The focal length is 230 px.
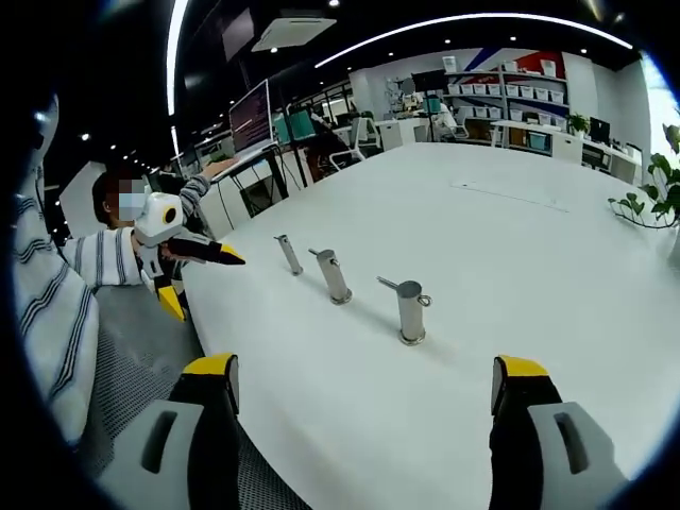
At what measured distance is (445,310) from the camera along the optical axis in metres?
0.216

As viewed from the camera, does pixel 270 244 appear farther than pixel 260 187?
No

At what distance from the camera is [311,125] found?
1.610m

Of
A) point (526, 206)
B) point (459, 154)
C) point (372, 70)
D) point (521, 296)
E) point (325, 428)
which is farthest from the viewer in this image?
point (372, 70)

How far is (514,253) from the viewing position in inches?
9.96

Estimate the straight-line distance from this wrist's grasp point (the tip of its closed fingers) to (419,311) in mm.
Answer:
73

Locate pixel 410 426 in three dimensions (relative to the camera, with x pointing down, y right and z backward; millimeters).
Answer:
(127, 43, -134)

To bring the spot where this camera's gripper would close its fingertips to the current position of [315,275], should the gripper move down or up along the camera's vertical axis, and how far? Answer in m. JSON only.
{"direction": "up", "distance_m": 0.039}

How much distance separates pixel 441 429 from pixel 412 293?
4.43 inches

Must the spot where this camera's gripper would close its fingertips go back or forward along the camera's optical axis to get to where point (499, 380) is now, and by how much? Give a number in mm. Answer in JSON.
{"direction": "back", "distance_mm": 52}

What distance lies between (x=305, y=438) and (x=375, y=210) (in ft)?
1.313

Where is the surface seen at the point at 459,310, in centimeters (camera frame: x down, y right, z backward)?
(5.3, 10.9, -21.1)

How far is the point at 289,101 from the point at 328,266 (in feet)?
6.341

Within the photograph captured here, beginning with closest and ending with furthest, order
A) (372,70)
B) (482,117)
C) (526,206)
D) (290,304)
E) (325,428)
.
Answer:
(325,428) → (290,304) → (526,206) → (482,117) → (372,70)

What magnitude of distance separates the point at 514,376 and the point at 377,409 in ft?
0.395

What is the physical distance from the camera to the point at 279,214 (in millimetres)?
567

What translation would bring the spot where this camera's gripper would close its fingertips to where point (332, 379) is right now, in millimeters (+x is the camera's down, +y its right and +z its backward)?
(47, -24, -58)

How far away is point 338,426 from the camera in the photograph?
0.477 ft

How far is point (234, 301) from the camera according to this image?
0.310 metres

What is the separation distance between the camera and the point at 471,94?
348.0 centimetres

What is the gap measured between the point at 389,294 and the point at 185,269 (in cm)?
51.2

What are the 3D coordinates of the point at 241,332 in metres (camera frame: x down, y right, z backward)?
(0.093, -0.145, -0.255)

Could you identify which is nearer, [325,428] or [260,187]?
[325,428]

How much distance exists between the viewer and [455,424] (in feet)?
0.407

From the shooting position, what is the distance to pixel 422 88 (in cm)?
288.2

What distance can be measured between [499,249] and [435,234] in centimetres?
10.4

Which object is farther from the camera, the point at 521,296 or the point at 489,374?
the point at 521,296
